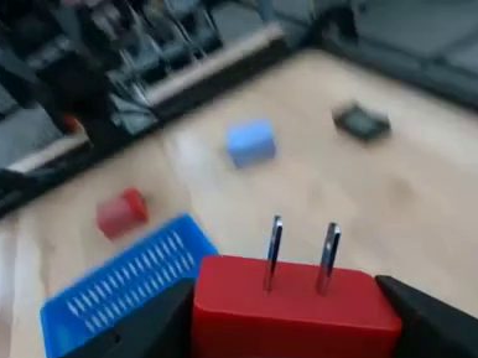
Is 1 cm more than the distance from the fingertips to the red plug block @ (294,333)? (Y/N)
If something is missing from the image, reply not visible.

N.

